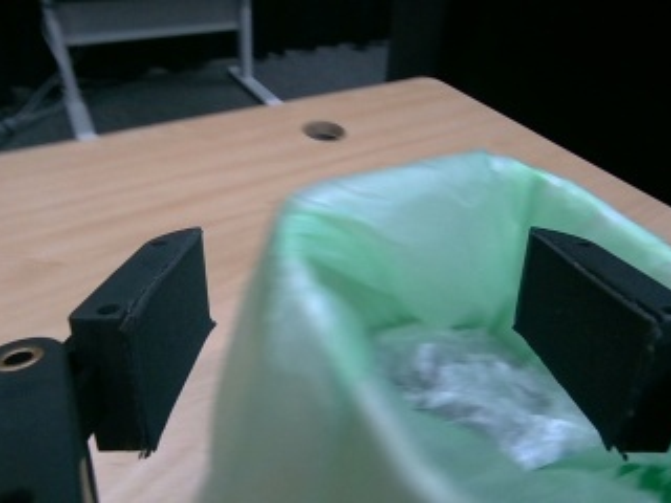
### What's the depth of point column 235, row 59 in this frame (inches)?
The camera is 90.3 inches from point column 235, row 59.

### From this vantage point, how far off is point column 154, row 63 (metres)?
It's roughly 2.086 metres from the lens.

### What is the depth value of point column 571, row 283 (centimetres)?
8.8 centimetres or so.

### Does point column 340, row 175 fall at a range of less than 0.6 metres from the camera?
yes

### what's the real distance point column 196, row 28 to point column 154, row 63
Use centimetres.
approx 32.1 centimetres

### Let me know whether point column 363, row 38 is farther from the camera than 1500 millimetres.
yes

